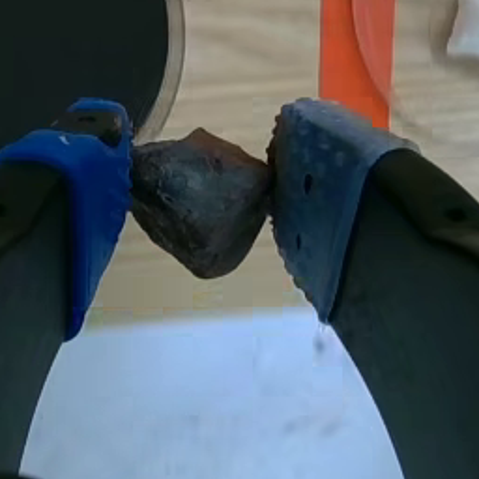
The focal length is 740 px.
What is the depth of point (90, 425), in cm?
20.4
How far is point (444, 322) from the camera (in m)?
0.10
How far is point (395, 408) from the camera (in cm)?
11.2
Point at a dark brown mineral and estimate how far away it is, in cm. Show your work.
Location: (197, 204)
Opposite edges: (166, 250), (222, 138)
Span in pixels = sqrt((222 - 166)^2 + (250 - 138)^2) = 125 px
True span: about 2.5 cm
Distance = focal length * true span / span in pixels = 740 * 2.5 / 125 = 14.8 cm
